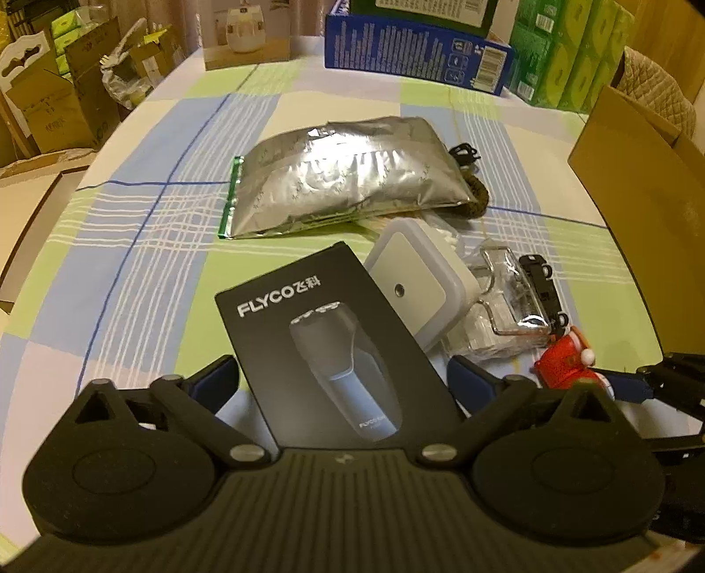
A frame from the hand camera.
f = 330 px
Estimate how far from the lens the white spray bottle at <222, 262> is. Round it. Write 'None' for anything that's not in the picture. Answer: None
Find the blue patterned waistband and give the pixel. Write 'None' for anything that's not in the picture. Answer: None
